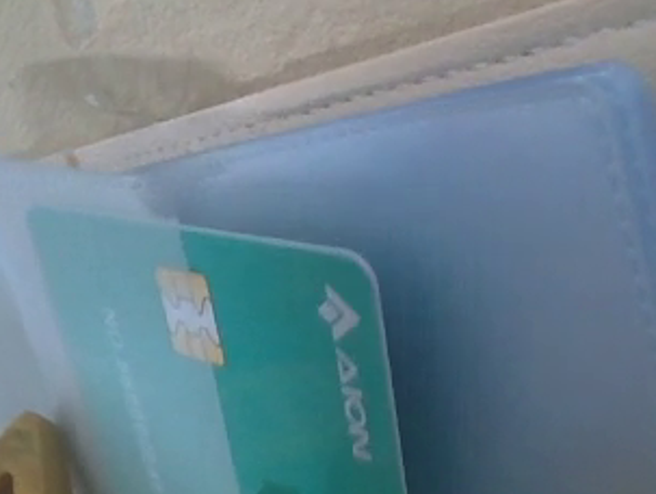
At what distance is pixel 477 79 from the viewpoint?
0.078m

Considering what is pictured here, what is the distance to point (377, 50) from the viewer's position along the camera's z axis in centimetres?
8.6

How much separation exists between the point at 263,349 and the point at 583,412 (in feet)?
0.112

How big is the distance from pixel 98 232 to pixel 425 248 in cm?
4.5

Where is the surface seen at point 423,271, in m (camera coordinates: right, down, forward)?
(0.010, 0.002, 0.084)

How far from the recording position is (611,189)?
0.227ft

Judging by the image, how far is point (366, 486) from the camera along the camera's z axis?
8.8cm

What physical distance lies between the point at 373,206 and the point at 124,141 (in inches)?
1.83

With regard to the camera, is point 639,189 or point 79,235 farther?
point 79,235

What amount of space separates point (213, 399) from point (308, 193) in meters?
0.028

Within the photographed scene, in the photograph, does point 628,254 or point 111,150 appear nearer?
point 628,254

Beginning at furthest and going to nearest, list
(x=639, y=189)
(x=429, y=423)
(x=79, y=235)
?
(x=79, y=235) > (x=429, y=423) > (x=639, y=189)

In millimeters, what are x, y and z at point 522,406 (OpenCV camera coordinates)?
(19, 15, 81)

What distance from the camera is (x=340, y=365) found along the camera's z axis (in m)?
0.084

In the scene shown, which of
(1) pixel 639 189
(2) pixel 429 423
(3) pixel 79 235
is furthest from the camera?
(3) pixel 79 235

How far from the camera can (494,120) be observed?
75 mm

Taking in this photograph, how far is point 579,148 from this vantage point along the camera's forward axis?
70 millimetres

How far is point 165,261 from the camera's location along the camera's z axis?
0.323 feet

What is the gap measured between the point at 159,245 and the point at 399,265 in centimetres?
2.9

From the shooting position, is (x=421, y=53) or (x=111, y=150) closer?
(x=421, y=53)

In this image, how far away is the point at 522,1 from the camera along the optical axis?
0.073 m

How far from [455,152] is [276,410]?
35 mm

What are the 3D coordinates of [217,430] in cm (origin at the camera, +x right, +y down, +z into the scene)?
(-1.3, 2.2, 10.3)
